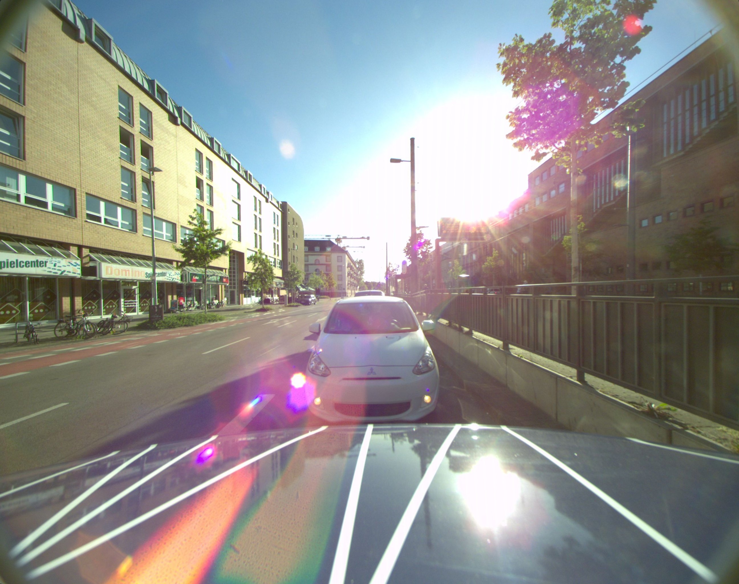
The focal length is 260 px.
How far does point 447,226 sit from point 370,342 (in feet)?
20.4

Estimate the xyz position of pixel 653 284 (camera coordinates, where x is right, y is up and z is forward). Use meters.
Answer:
(27.21, 1.02, 25.00)

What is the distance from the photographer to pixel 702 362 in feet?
5.10

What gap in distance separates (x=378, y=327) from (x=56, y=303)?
2076 cm

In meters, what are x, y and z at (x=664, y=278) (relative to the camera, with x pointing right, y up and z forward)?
(27.11, 1.56, 23.99)

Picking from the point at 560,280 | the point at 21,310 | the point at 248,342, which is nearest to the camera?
the point at 248,342

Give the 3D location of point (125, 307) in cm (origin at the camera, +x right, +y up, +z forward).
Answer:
(-1822, -91, 1922)

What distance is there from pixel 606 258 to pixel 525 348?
121 feet

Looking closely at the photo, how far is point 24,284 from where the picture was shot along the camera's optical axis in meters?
15.5

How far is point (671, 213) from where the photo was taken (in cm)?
2409

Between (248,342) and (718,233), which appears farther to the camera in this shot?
(718,233)

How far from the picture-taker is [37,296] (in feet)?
50.9

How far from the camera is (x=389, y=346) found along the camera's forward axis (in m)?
3.31

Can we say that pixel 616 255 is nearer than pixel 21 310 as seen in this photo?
No

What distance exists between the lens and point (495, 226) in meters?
56.7

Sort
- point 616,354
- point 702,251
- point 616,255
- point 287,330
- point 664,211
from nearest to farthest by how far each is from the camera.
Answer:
point 616,354 → point 287,330 → point 702,251 → point 664,211 → point 616,255

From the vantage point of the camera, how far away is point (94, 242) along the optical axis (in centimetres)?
1632

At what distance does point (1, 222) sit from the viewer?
1222 cm

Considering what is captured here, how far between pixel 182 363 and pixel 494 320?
756cm

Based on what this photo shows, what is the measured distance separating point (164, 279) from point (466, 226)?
23.6 meters

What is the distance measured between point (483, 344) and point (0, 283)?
72.4ft

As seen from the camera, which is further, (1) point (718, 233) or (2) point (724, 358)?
(1) point (718, 233)

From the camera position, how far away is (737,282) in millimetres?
19148
